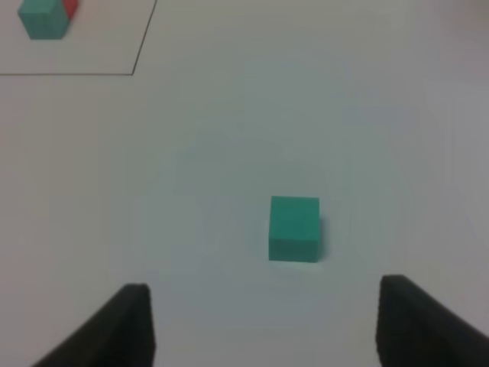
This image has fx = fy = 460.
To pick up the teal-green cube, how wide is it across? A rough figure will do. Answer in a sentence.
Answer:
The real width of the teal-green cube is roughly 0.04 meters.
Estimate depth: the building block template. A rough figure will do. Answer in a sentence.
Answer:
In camera coordinates, the building block template has a depth of 0.56 meters.
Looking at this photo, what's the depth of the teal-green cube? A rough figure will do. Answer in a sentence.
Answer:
Relative to the camera, the teal-green cube sits at a depth of 0.37 meters.
